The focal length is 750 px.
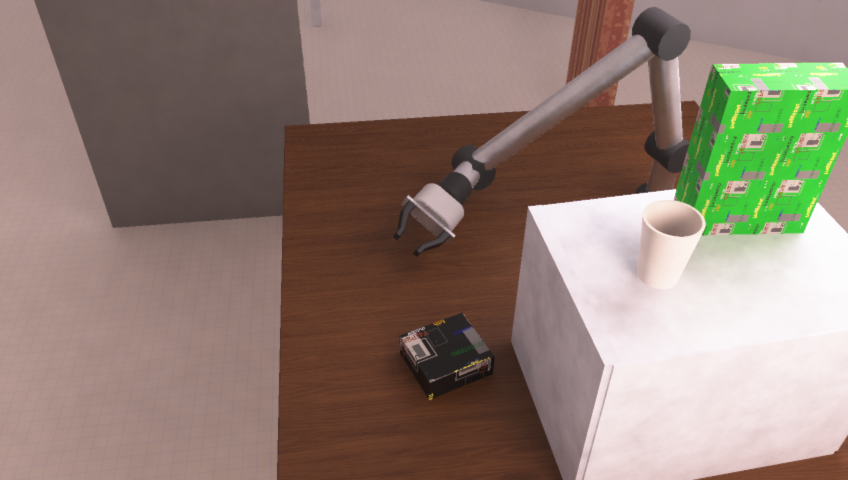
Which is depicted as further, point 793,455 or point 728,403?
point 793,455

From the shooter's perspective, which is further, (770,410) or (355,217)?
(355,217)

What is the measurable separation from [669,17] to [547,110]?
237mm

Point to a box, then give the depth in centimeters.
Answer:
[446,355], 107.9 centimeters

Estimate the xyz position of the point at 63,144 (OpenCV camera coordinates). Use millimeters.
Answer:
(-1312, -348, 2735)

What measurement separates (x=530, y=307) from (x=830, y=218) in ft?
1.314

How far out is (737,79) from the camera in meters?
0.824

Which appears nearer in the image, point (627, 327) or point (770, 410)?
point (627, 327)

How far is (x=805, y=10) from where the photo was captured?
3138 mm

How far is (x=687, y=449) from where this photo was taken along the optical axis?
3.031 ft

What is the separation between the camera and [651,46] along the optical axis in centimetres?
112.5

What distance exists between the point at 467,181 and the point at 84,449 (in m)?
1.160

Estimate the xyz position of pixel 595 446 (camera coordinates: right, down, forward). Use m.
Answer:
(0.200, 0.241, 0.877)

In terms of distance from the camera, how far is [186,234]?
2.363 m

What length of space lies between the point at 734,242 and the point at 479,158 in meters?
0.524

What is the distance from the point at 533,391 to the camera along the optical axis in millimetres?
1064

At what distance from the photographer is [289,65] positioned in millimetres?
2092

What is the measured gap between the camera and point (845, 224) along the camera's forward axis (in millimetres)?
2426
